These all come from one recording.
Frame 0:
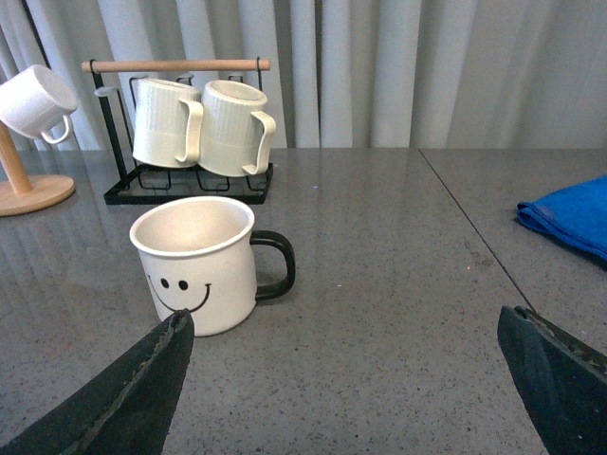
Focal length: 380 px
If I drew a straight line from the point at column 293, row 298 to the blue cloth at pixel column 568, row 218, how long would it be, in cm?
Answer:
33.8 centimetres
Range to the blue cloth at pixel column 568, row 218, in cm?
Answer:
43.6 centimetres
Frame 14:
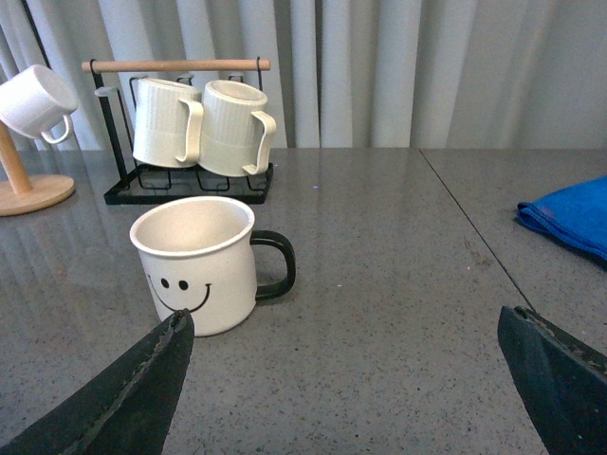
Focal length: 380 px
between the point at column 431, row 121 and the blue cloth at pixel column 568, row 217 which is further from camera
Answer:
The point at column 431, row 121
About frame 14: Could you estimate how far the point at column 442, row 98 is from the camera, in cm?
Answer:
70.7 centimetres
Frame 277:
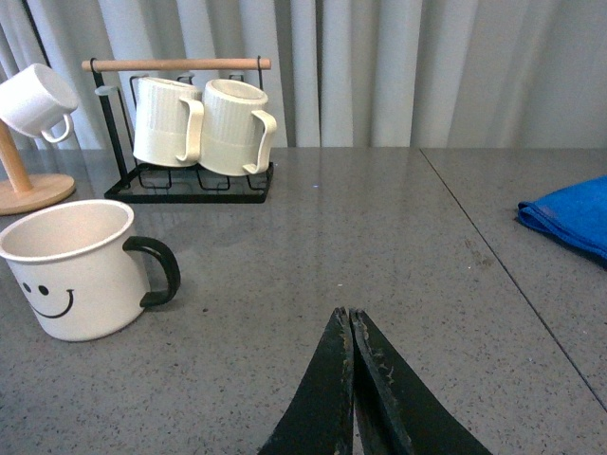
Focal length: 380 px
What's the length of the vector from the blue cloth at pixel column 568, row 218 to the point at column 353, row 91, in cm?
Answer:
42.7 centimetres
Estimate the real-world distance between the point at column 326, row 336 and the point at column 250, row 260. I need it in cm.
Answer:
32.9 centimetres
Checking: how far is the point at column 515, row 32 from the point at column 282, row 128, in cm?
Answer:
44.7 centimetres
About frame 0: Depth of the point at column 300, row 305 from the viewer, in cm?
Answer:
34.3 centimetres
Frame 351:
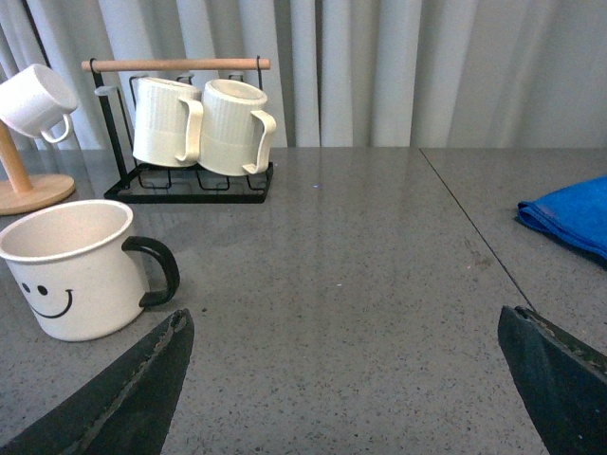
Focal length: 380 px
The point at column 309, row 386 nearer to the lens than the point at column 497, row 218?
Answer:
Yes
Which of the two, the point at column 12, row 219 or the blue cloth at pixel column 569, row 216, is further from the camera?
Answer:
The point at column 12, row 219
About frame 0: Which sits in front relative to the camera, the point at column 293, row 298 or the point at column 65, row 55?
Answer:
The point at column 293, row 298
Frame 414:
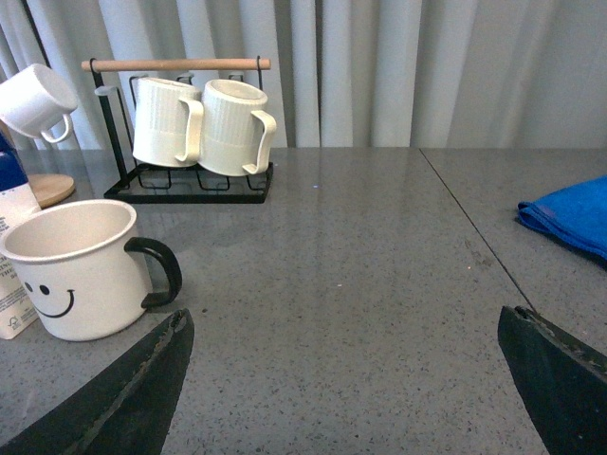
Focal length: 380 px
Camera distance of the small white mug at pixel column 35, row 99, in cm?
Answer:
47.7 centimetres
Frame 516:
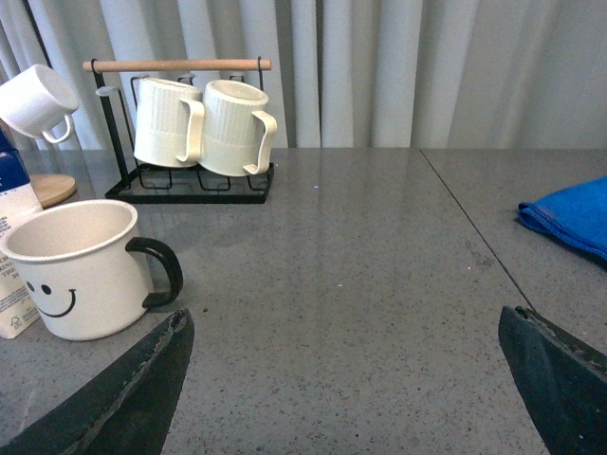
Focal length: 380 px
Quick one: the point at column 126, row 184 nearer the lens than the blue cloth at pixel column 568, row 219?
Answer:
No
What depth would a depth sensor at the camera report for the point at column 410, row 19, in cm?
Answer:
62.2 centimetres
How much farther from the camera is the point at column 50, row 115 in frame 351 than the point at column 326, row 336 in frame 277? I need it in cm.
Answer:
41.2 centimetres
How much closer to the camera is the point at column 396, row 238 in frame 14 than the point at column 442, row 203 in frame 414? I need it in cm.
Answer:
8.2 centimetres
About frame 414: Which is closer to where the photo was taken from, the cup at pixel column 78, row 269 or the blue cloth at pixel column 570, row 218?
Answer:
The cup
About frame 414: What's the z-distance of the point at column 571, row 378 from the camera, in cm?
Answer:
7.6 centimetres
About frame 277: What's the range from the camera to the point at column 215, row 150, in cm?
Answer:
46.9 centimetres
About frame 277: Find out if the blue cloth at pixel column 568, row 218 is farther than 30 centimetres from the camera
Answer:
Yes
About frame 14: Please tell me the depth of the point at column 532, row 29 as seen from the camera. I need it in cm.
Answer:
65.3 centimetres
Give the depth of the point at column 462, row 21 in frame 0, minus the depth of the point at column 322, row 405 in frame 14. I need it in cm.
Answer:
37.8 centimetres
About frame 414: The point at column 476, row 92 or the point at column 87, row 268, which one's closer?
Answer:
The point at column 87, row 268
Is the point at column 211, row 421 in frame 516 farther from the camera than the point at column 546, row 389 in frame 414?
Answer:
Yes
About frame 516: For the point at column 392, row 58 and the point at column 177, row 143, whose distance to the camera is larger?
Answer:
The point at column 392, row 58
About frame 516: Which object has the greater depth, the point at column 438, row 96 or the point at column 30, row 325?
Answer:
The point at column 438, row 96
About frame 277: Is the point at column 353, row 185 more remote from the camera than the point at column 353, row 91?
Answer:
No
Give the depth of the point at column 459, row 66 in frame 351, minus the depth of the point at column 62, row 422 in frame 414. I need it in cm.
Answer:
61.3 centimetres
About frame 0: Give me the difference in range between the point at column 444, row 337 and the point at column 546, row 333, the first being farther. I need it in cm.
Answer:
22.3 centimetres
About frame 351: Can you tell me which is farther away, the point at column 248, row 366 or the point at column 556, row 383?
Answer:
The point at column 248, row 366
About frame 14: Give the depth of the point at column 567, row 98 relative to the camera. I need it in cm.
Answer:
70.8 centimetres
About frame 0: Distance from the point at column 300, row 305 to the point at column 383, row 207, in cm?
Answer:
23.0 centimetres
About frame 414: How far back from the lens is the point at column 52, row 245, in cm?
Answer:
32.1 centimetres
